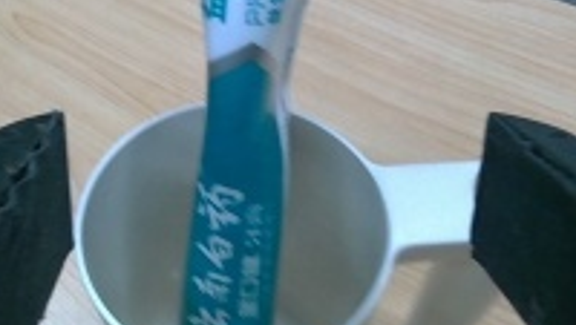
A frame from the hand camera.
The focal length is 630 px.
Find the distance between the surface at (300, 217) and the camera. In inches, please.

7.6 in

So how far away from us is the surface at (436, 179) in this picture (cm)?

15.9 cm

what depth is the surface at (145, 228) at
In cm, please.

18.4 cm

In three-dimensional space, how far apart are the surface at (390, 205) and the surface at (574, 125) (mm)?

190 mm

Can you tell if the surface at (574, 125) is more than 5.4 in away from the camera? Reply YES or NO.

YES

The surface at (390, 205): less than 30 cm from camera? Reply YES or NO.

YES

